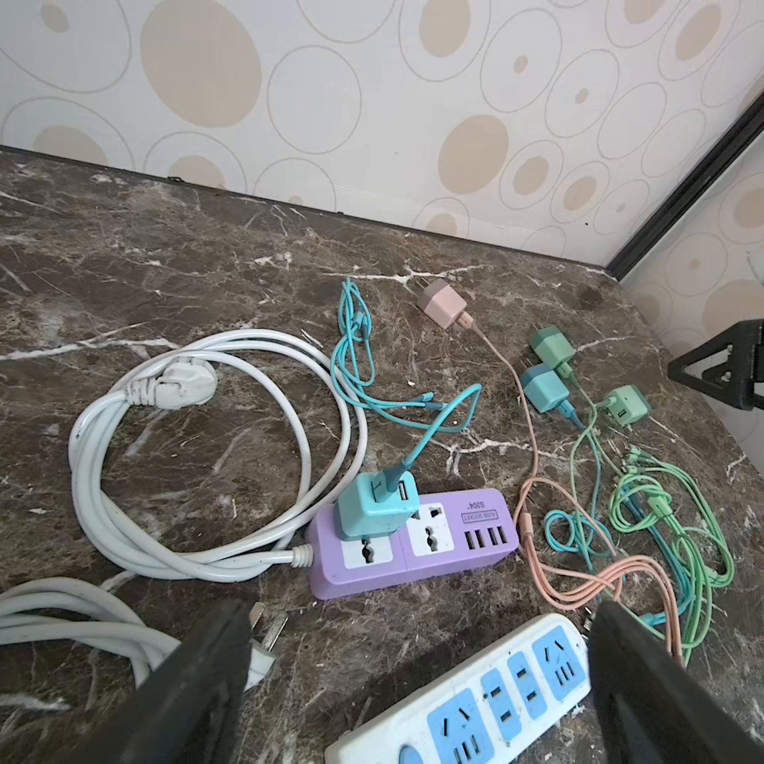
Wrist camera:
### Is the purple plastic power strip @ (x=459, y=534) to your left, gripper-wise? Answer yes or no.
No.

### Tell me whether the jaws would still fall short of the purple plastic power strip @ (x=459, y=534) once pushed 10 inches along their axis. Answer yes or no.
No.

### Is the white-and-blue power strip @ (x=476, y=717) positioned less than 20 inches from the arm's fingertips? Answer yes or no.
Yes.

